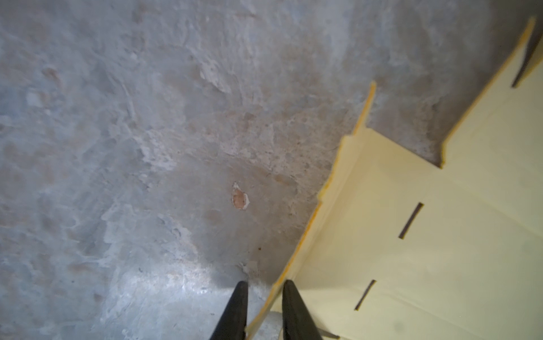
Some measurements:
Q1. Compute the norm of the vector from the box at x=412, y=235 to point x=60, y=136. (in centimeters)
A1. Straight-line distance, the box at x=412, y=235 to point x=60, y=136: 17.5 centimetres.

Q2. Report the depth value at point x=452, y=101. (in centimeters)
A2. Point x=452, y=101 appears at a camera distance of 9.1 centimetres.

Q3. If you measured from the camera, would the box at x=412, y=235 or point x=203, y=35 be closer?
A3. Between the box at x=412, y=235 and point x=203, y=35, the lens is nearest to point x=203, y=35.

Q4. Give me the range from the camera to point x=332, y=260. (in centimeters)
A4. The estimated depth of point x=332, y=260 from the camera is 10.3 centimetres.

